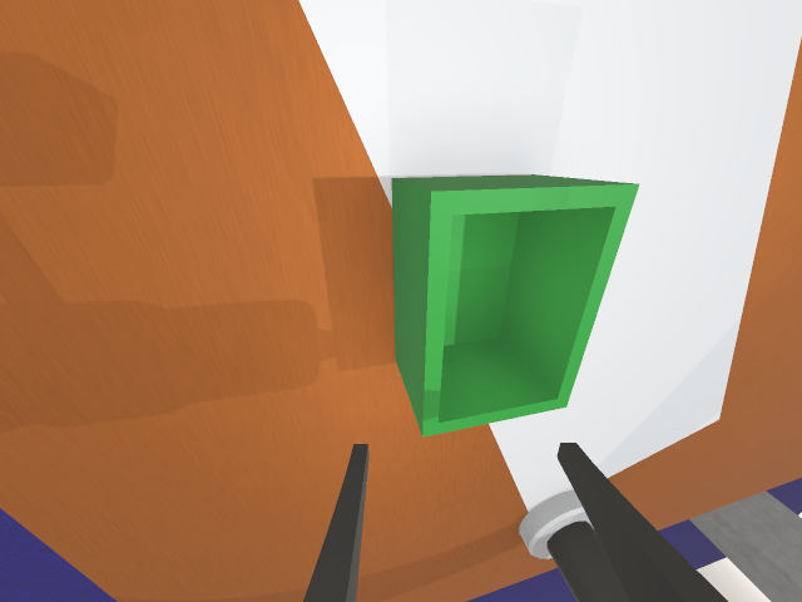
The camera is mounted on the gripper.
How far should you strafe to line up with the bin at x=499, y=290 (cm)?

right by 3.7 cm

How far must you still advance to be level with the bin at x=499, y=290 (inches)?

3.4 in

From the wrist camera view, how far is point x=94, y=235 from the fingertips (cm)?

17.0 cm

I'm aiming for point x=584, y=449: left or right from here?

right

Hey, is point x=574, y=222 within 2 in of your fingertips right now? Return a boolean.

false

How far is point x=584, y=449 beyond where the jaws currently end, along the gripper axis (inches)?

5.2 in

